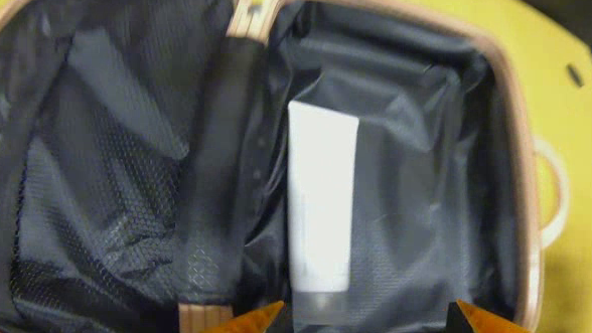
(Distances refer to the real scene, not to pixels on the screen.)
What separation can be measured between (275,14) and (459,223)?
0.236 m

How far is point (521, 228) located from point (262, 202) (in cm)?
19.0

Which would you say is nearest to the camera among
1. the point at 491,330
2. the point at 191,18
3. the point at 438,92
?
the point at 491,330

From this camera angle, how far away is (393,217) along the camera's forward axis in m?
0.232

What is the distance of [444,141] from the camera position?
255 mm

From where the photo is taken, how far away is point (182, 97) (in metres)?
0.190

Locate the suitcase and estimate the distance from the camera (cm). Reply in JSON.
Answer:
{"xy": [241, 3], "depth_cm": 18.7}

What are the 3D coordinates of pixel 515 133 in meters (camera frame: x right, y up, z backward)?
(0.174, 0.033, -0.211)

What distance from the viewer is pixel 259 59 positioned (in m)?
0.180

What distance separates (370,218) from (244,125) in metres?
0.122

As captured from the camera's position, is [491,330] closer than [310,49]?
Yes

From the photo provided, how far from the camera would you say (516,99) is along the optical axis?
0.218 meters

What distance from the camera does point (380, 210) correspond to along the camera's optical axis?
230mm

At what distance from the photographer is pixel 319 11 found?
0.221 metres

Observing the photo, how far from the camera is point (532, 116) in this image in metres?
0.314

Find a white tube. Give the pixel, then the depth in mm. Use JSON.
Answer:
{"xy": [321, 204], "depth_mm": 220}

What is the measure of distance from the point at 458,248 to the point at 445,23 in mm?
224

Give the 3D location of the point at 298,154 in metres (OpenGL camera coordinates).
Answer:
(0.002, 0.010, -0.223)

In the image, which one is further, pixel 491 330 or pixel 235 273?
pixel 235 273
